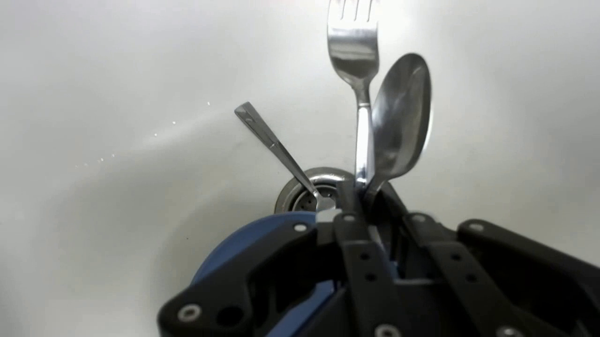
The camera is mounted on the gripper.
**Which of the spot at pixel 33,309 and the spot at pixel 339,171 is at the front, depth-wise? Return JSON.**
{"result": "spot at pixel 33,309"}

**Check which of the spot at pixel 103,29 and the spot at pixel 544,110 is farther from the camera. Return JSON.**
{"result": "spot at pixel 544,110"}

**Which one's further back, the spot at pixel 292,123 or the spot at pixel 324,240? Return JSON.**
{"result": "spot at pixel 292,123"}

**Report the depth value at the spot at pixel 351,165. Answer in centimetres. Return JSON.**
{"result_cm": 36.9}

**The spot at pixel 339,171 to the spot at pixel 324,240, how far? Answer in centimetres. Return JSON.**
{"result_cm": 24.7}

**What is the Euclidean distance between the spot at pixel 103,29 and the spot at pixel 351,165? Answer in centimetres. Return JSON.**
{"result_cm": 26.8}

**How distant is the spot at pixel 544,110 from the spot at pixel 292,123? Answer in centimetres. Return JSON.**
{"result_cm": 29.4}

